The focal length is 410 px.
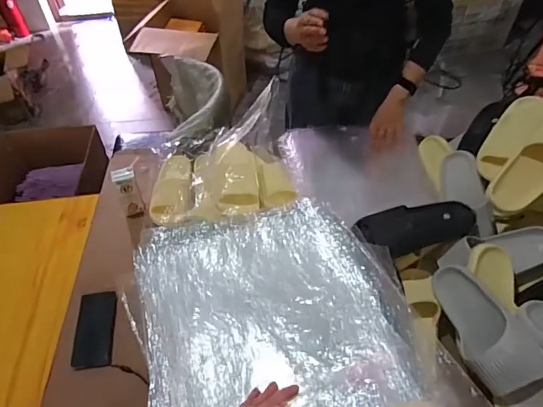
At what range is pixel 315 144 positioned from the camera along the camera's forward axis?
4.149ft

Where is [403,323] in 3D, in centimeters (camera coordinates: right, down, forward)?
(18.4, 16.8, 58.6)

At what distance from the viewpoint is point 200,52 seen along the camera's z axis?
221.8 centimetres

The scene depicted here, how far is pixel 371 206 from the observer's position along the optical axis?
1.009 metres

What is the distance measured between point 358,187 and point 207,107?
0.597 meters

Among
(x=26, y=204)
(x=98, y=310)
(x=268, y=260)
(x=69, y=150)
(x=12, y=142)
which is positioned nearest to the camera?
(x=268, y=260)

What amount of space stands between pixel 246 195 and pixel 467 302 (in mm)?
507

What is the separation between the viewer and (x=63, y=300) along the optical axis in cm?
91.9

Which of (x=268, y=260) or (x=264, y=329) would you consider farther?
(x=268, y=260)

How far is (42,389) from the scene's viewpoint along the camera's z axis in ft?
2.599

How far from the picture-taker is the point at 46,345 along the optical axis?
0.853 metres

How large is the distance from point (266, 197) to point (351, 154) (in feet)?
1.116

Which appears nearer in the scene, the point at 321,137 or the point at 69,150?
the point at 321,137

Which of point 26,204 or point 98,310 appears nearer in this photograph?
point 98,310

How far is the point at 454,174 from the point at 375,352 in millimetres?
658

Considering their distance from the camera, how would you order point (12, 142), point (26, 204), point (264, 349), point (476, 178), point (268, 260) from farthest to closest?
point (12, 142) > point (26, 204) > point (476, 178) > point (268, 260) > point (264, 349)

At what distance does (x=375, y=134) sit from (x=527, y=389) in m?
0.742

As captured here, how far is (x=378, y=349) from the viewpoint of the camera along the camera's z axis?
555 mm

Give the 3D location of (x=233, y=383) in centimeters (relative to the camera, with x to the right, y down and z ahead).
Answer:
(-5.0, 23.5, 53.1)

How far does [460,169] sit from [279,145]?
50.2cm

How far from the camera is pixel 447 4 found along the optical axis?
113.4cm

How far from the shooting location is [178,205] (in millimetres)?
1058

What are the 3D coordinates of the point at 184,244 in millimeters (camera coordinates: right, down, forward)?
(-145, 68, 666)
